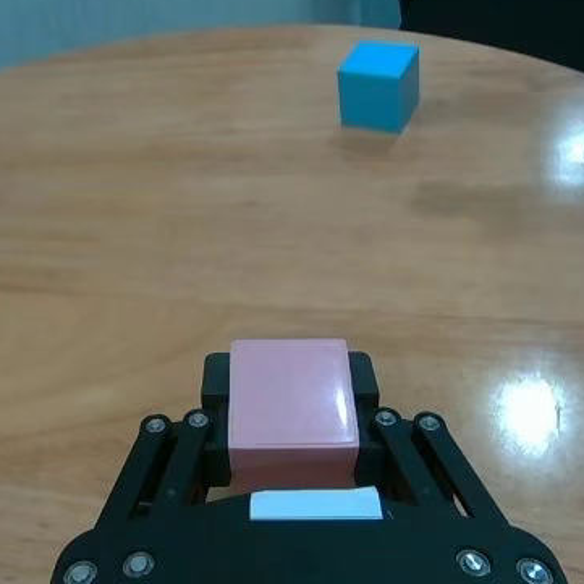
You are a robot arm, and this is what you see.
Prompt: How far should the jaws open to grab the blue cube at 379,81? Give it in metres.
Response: I'd put it at 0.038m.

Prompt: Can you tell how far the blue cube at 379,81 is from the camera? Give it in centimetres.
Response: The camera is 28.4cm from the blue cube at 379,81.

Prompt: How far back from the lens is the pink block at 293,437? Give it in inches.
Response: Roughly 5.5in.

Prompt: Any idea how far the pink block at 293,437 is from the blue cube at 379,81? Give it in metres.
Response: Approximately 0.185m.

